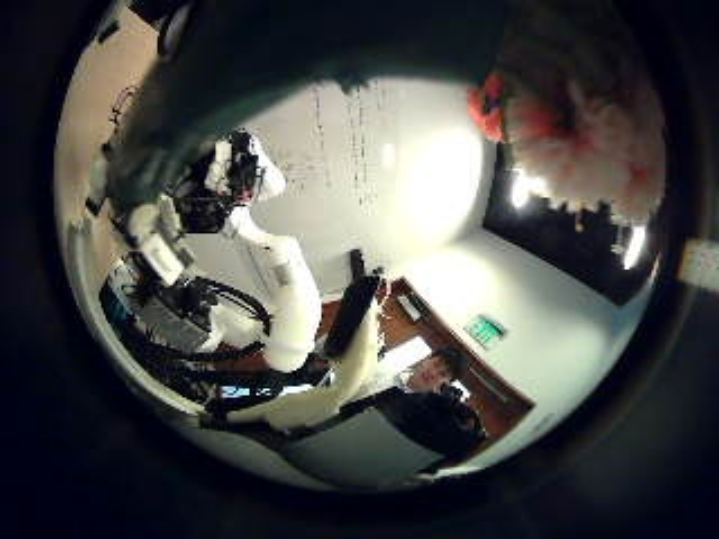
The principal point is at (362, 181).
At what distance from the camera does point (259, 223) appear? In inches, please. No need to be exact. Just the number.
41
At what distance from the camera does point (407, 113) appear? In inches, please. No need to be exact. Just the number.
48
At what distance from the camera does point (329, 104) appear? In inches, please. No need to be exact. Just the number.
40
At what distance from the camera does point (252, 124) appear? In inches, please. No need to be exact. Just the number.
34
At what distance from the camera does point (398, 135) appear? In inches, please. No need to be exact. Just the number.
49
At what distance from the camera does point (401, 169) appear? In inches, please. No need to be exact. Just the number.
52
